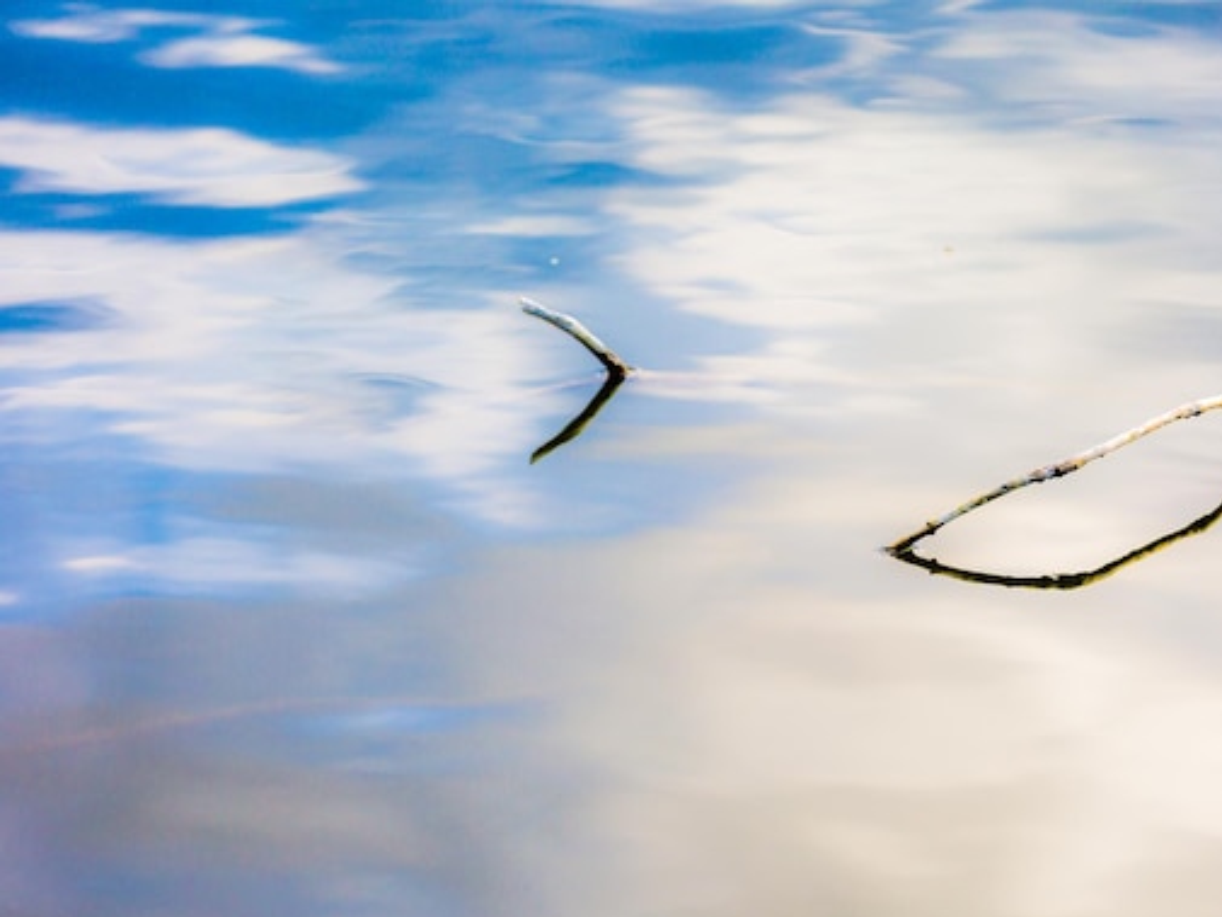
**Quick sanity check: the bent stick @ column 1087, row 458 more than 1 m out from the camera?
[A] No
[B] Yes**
B

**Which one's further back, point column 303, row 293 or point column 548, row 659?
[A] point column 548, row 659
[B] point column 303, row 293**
B

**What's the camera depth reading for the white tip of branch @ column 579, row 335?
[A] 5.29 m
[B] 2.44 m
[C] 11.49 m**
B

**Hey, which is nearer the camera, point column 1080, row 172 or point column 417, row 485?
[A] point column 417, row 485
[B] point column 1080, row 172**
A

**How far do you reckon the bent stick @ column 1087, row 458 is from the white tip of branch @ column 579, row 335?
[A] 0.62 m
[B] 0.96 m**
A

